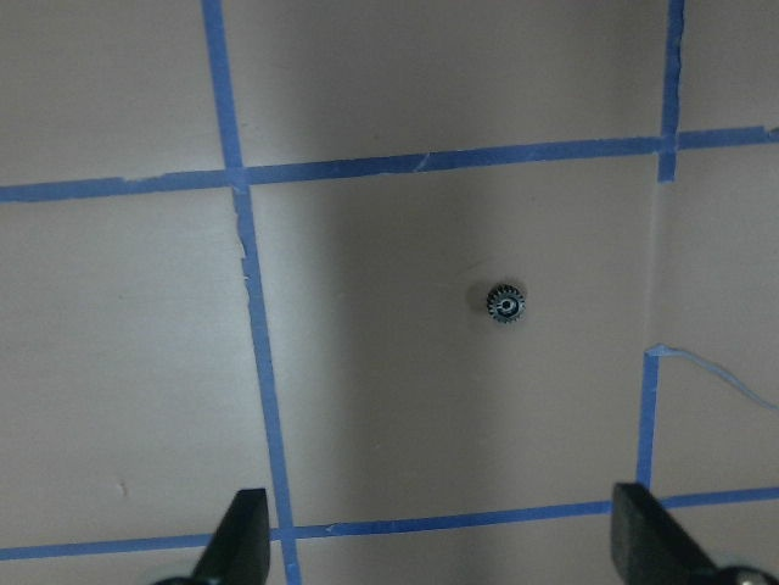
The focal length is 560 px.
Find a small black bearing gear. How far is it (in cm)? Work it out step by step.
Location: (504, 299)
Opposite edges: (487, 304), (525, 304)
Size in pixels = 525 - 487 = 38 px
Physical size ~ 2.2 cm
Distance from the camera = focal length * physical size / size in pixels = 560 * 2.2 / 38 = 32.4 cm
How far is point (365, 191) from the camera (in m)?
0.32
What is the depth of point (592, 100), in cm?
30.9
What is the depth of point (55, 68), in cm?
29.7
